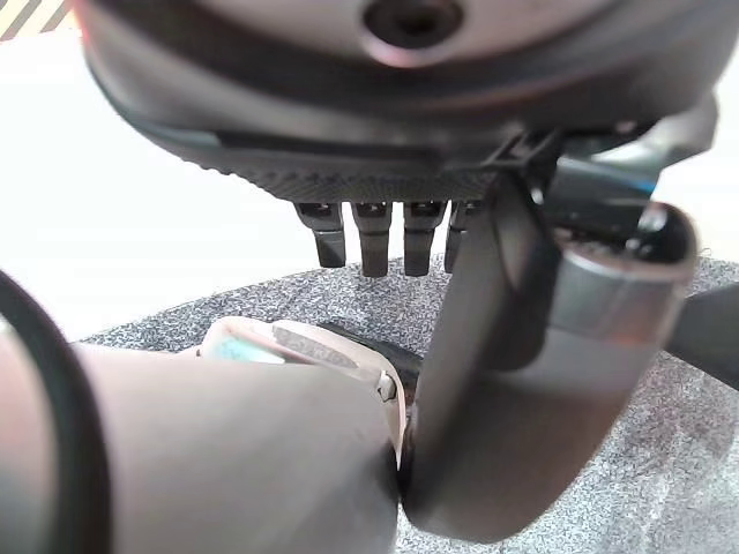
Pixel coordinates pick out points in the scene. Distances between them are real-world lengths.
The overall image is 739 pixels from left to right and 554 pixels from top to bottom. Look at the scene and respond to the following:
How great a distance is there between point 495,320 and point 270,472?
5.4 centimetres

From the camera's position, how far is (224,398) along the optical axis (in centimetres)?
7.7

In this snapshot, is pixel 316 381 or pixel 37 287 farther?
pixel 37 287

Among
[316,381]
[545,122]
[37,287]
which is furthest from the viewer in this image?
[37,287]

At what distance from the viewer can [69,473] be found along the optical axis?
5.1 centimetres

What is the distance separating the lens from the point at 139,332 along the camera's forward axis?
49.0 cm

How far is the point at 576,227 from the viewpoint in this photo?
0.055 m

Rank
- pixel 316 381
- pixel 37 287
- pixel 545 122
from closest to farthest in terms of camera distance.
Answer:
pixel 545 122 → pixel 316 381 → pixel 37 287

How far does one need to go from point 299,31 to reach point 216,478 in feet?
0.236

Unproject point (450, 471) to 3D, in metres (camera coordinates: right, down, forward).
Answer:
(0.015, 0.043, 0.085)

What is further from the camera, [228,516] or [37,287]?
[37,287]

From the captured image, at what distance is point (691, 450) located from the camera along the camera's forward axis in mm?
521

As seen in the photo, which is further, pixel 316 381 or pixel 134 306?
pixel 134 306

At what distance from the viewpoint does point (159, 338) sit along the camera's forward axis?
49.1 cm

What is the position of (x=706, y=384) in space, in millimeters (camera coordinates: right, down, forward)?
(482, 139, 527)

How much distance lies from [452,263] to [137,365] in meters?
0.129

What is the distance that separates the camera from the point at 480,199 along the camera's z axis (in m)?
0.069

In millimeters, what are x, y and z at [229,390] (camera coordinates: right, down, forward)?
(-36, 22, 79)

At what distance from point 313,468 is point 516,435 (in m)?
0.045

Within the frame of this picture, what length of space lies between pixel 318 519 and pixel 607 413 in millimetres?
62

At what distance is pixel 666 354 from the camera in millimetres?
524

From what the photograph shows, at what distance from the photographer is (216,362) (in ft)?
0.277

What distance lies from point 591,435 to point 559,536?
22.66 inches
